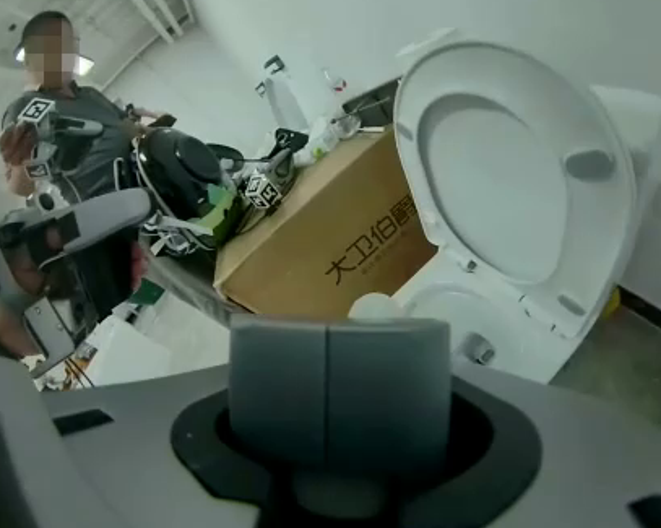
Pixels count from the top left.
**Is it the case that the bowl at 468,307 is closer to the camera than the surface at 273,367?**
no

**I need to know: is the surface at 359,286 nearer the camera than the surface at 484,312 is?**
no

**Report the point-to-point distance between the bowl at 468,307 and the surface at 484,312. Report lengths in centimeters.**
approximately 4.2 centimetres

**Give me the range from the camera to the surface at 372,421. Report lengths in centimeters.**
approximately 6.9 centimetres

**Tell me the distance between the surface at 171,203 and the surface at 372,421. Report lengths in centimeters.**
approximately 76.6 centimetres

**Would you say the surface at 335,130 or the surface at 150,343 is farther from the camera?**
the surface at 150,343

